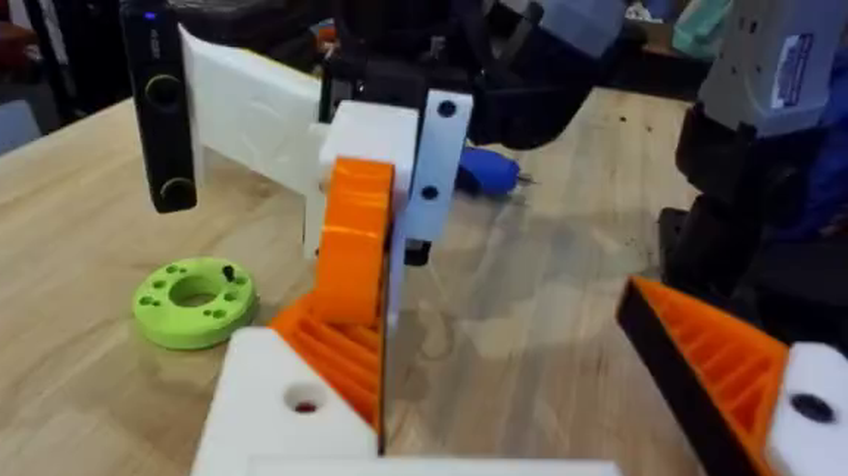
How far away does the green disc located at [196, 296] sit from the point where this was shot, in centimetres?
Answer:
42.7 cm
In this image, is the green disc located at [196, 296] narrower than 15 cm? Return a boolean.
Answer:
true
